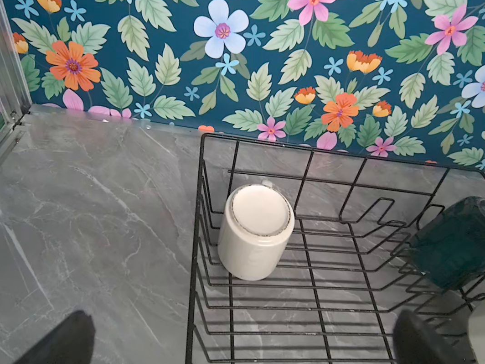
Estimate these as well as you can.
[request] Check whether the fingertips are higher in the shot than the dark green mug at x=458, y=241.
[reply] no
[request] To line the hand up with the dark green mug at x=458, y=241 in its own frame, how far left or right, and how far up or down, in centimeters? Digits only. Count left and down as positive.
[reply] -27.2, 18.5
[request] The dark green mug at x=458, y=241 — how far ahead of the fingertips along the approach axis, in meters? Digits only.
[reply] 0.239
